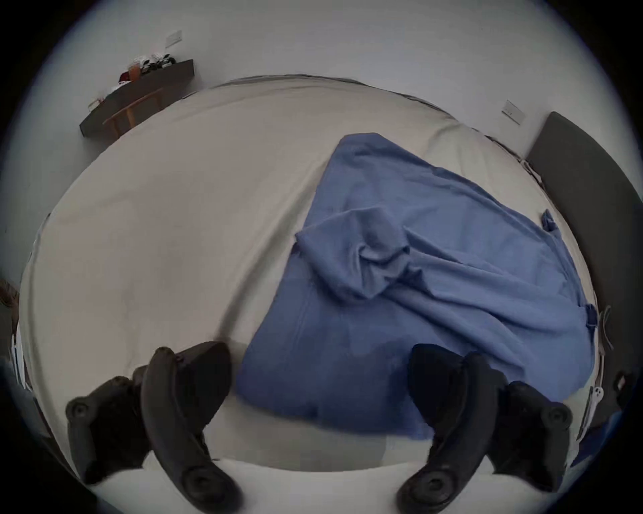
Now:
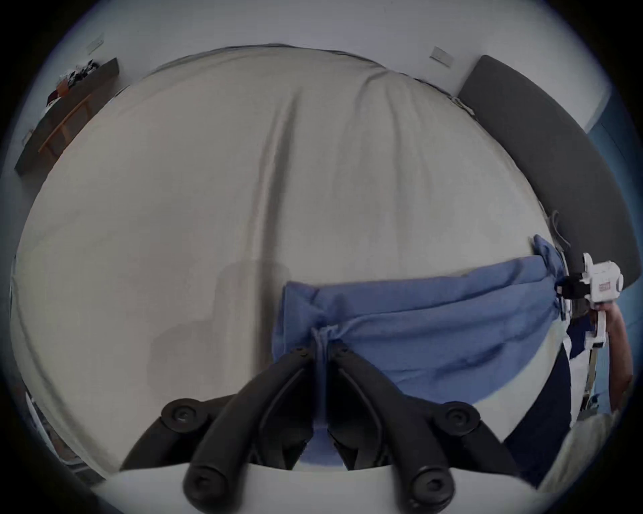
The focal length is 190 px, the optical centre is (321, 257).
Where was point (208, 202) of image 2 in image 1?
[170, 293]
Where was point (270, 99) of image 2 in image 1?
[304, 146]
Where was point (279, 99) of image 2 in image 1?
[316, 147]
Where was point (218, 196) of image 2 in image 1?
[180, 289]
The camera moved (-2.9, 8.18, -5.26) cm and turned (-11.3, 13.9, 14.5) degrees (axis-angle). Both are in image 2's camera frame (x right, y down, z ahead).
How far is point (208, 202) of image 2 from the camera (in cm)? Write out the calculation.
In image 1: (170, 293)
Lens distortion: too large to triangulate
Depth by eye: about 13.6 cm
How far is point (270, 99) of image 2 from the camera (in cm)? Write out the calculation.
In image 1: (304, 146)
Lens distortion: too large to triangulate
Depth by eye: about 22.5 cm
